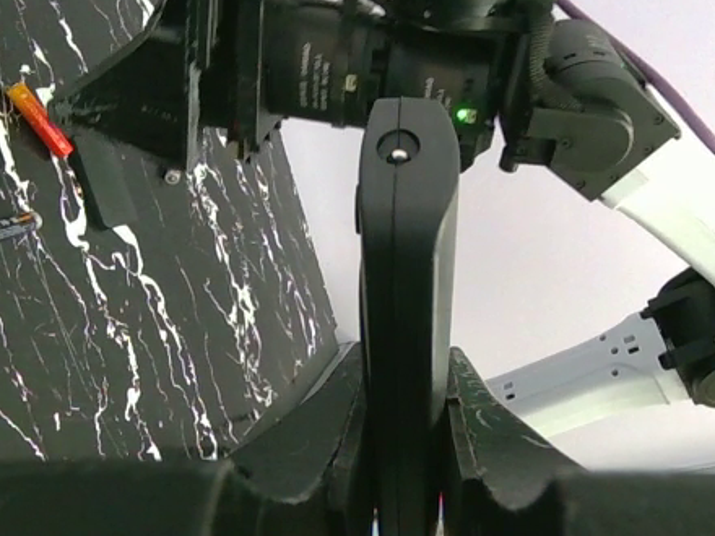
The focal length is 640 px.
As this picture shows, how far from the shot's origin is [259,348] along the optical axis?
0.57 metres

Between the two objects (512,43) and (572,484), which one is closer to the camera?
(572,484)

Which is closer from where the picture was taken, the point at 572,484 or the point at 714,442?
the point at 572,484

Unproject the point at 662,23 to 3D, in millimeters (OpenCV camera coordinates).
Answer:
(369, -297, 736)

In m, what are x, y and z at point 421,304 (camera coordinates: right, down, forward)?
(0.008, 0.005, 0.080)

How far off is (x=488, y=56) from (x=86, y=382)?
0.869 ft

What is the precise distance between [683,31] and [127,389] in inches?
28.66

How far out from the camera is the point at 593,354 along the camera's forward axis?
0.49m

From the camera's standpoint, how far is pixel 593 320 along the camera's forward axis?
2.713ft

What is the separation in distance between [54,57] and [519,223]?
0.58 meters

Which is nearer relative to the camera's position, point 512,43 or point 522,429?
point 522,429

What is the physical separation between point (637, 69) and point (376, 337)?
29.7cm

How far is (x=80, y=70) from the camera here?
415 mm

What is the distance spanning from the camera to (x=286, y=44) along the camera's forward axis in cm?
29.8

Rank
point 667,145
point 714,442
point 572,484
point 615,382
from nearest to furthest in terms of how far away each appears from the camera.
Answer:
point 572,484
point 667,145
point 615,382
point 714,442

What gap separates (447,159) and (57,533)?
0.06m

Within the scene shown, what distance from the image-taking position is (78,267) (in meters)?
0.37

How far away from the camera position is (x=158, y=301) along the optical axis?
0.43 m

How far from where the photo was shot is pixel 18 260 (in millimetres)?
324

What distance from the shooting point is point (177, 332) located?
17.61 inches

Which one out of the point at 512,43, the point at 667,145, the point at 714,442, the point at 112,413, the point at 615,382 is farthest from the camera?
the point at 714,442

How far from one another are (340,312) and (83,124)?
56.9 cm

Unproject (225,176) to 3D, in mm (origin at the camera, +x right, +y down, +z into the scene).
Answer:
(-119, -83, 591)
